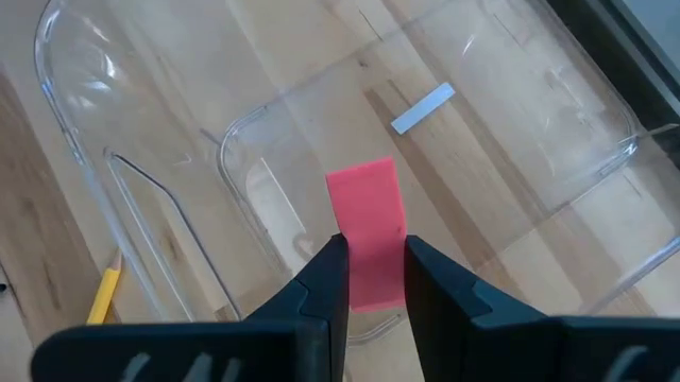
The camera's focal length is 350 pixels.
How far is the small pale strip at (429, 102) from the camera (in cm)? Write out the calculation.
Actual size ≈ 4.6 cm
Endpoints: (395, 128), (451, 87)
Size in the image = √((451 - 395)² + (128 - 87)²) = 69 px
Depth = focal length × actual size / size in the image = 350 × 4.6 / 69 = 23.3 cm
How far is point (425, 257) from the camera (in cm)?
8.8
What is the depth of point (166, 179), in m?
0.203
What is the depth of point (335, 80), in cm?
21.9
